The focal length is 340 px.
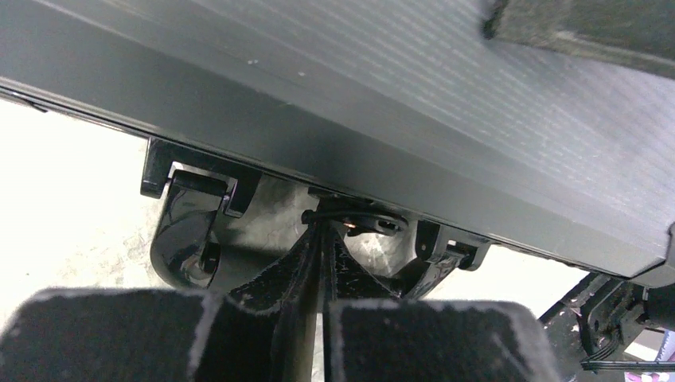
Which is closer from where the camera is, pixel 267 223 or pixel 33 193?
pixel 33 193

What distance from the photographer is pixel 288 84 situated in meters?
0.065

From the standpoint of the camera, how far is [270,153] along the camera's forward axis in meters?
0.073

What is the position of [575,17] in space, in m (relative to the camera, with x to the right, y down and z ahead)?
(0.051, -0.037, 0.072)

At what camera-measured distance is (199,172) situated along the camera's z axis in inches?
4.47

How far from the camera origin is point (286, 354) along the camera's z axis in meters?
0.055

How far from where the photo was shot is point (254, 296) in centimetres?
7.4

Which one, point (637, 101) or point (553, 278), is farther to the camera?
point (553, 278)

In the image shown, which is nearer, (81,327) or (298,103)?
(81,327)

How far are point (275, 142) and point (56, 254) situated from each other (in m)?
0.117

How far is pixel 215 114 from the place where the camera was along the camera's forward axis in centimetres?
6.5

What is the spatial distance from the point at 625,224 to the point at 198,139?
0.478 ft

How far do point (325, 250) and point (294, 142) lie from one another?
0.050 metres

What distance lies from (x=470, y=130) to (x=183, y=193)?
9.0 centimetres

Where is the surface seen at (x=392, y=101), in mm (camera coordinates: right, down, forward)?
(12, -19, 73)

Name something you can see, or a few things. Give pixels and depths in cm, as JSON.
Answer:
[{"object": "small latch", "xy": [354, 221], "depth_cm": 13.5}, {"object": "glossy black handle", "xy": [185, 243], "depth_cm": 12.6}]

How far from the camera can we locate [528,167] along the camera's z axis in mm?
95

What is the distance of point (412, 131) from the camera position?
78 millimetres
